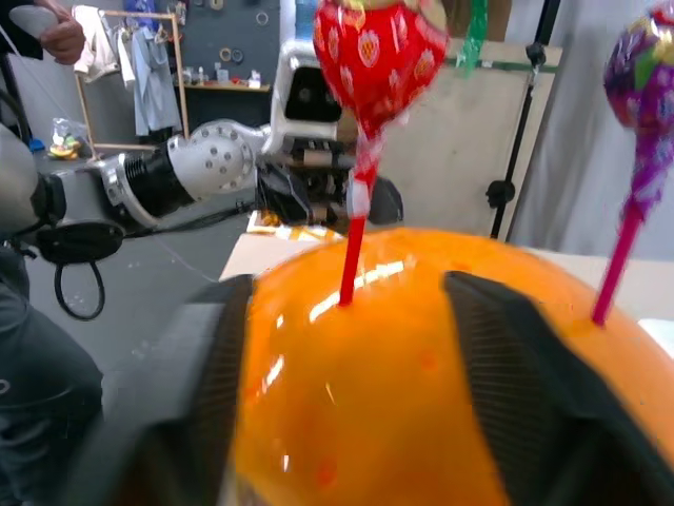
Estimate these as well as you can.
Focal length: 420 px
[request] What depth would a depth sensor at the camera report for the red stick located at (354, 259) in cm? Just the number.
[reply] 13.7
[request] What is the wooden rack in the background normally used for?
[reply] It is used for hanging clothes.
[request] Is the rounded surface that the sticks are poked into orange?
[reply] Yes, it's orange.
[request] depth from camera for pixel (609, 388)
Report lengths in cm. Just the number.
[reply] 6.6
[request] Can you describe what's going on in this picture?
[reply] A gripper's dark fingers are positioned over a shiny orange object with wrapped lollipops stuck in it, with a white robot arm and part of a person in the workshop-like room behind.
